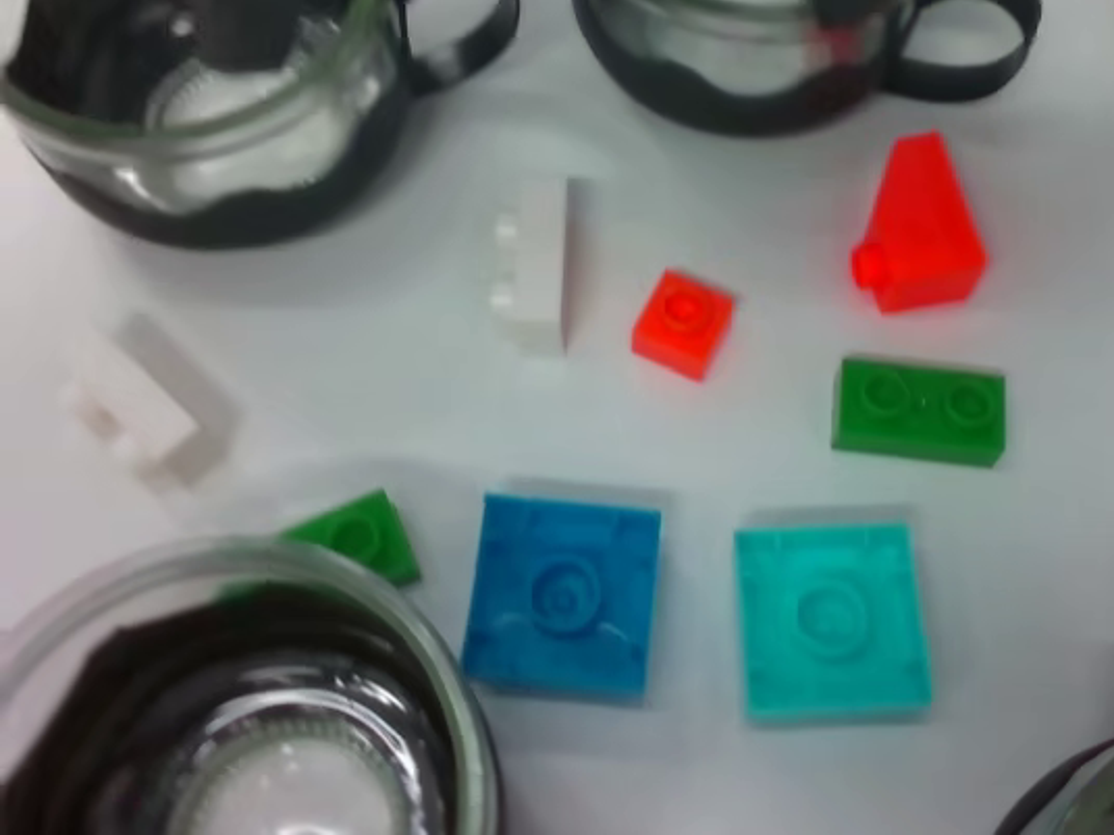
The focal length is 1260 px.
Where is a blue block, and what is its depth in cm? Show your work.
Position in the image: (566, 570)
Edges: (551, 690), (571, 504)
Span in pixels = √((571 - 551)² + (690 - 504)²) = 187 px
True span ≈ 3.2 cm
Depth = focal length × true span / span in pixels = 1260 × 3.2 / 187 = 21.6 cm
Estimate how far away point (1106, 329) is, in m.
0.256
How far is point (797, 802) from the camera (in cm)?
21.5
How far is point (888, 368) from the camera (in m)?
0.240
